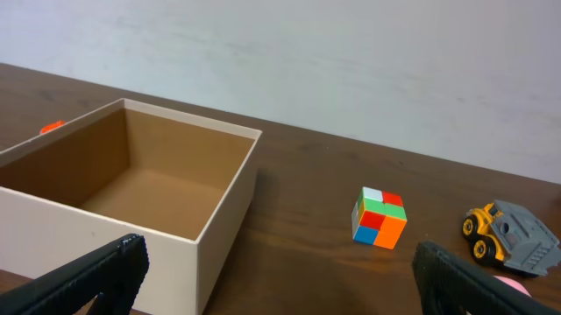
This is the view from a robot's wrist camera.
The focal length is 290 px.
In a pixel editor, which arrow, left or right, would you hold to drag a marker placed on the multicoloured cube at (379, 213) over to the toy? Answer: Right.
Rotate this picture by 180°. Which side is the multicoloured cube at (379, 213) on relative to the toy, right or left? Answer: Right.
